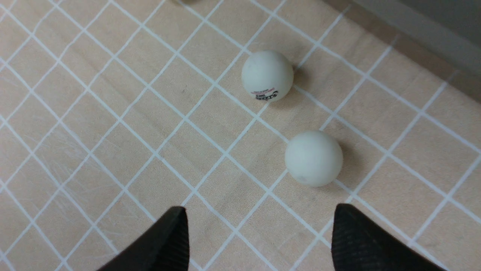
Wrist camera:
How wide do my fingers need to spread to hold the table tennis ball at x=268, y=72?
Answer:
3.8 centimeters
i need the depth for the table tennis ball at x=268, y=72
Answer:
24.5 centimeters
